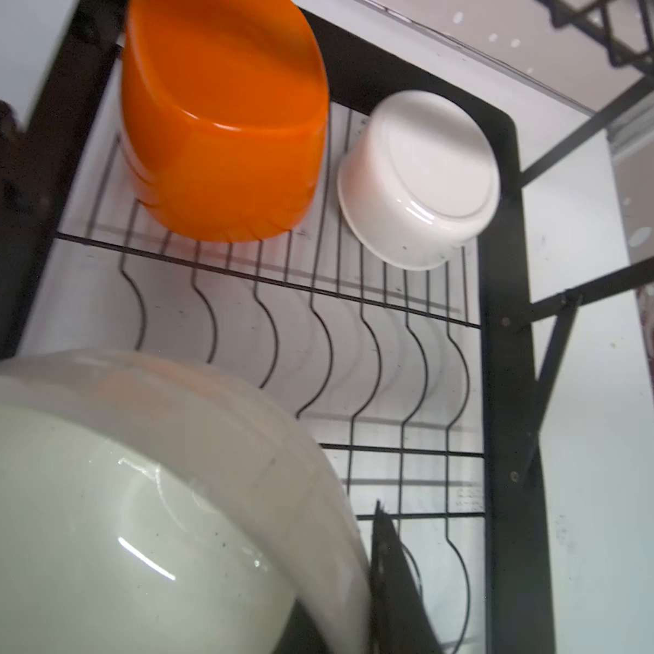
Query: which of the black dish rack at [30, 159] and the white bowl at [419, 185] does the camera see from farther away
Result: The white bowl, by depth.
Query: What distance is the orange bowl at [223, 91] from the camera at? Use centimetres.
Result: I'd estimate 16cm.
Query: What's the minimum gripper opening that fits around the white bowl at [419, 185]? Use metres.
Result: Around 0.11m across.
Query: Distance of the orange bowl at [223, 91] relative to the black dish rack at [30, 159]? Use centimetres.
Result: Roughly 8cm.
